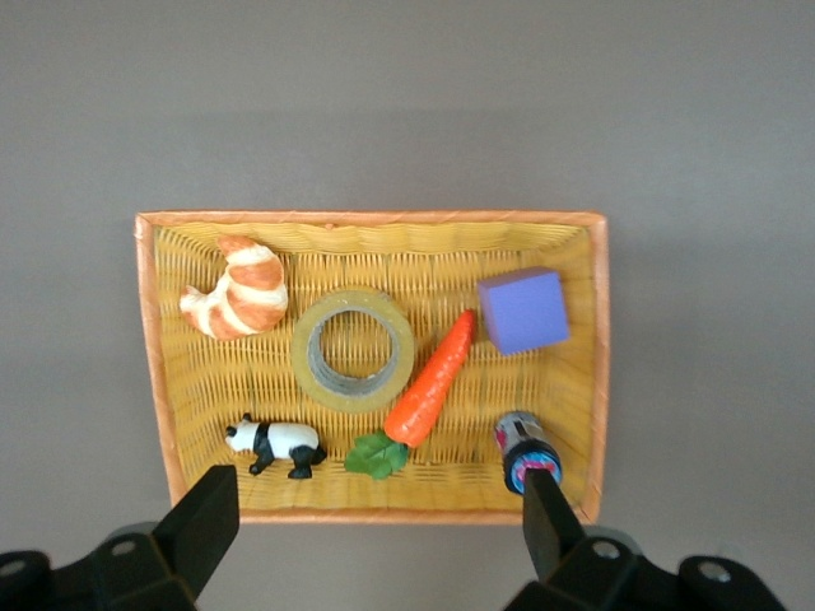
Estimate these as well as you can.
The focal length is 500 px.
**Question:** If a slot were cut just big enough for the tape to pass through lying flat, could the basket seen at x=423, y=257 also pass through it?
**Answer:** no

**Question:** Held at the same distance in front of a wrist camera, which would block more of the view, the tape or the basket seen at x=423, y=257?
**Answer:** the basket

